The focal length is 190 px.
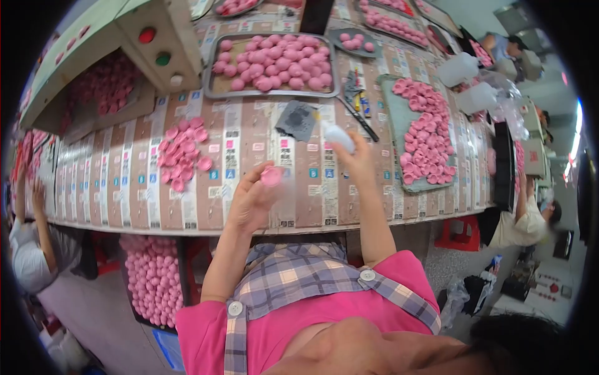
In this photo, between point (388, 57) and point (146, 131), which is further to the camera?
point (388, 57)

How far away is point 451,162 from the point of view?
0.483 m

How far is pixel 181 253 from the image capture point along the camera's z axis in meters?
0.513

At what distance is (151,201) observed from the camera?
0.335 meters

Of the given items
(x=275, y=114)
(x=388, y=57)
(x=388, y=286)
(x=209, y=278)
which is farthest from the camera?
(x=388, y=57)

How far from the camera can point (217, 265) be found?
1.038 ft

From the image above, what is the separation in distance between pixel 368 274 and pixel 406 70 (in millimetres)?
621

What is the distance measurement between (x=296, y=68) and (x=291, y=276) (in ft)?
1.341

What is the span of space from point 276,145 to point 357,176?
0.586 feet

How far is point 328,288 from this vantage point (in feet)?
0.807

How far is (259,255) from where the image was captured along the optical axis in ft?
1.400

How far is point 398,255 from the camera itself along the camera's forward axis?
0.333 metres

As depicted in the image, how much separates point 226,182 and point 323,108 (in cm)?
27.9

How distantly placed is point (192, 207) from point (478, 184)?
977 millimetres

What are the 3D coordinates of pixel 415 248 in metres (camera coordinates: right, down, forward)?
(0.976, 0.436, 1.361)

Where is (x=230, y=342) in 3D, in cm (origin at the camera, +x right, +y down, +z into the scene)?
(-8.5, 18.1, 17.6)

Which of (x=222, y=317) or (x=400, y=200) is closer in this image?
(x=222, y=317)

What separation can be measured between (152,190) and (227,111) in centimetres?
24.2

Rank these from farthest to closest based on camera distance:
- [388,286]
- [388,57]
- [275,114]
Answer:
[388,57], [275,114], [388,286]

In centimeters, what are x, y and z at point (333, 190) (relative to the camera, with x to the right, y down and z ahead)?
(7.5, -1.3, 42.1)

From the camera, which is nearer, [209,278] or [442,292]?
[209,278]

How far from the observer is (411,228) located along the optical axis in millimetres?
1341

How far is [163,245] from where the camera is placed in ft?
1.688
